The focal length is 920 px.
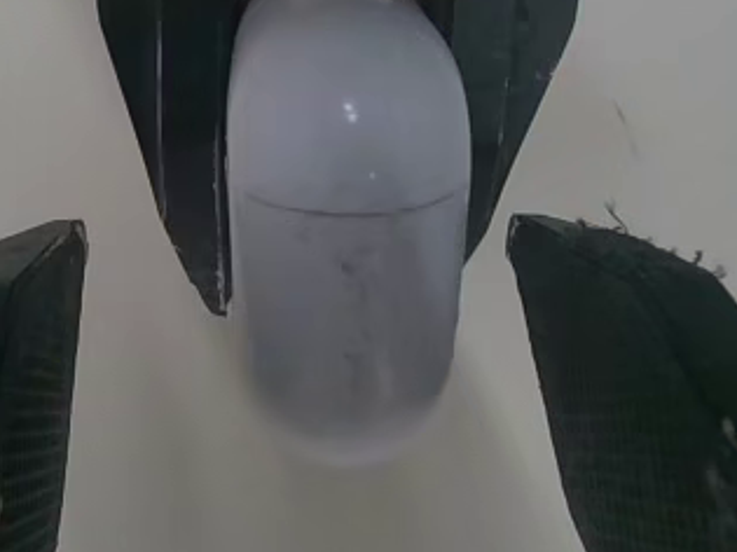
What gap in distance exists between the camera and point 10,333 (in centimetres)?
7.0

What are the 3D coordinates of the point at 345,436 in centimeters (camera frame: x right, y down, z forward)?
(-0.2, 1.5, 8.7)

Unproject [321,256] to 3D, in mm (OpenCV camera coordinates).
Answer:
(-4, -2, 80)

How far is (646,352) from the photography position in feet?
0.252

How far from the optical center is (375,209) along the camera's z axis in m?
0.078

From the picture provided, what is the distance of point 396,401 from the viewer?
0.286 feet

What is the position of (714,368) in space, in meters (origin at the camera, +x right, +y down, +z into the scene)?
(0.025, 0.007, 0.072)

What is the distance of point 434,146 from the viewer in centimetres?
8.1

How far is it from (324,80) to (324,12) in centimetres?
1.0

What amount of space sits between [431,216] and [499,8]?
3.0 cm

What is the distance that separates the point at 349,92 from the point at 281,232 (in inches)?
0.54

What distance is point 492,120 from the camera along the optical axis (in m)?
0.104

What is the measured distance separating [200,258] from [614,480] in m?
0.052

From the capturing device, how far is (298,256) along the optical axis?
80 millimetres

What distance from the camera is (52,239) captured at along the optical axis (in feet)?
0.291

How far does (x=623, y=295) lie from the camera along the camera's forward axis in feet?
0.265
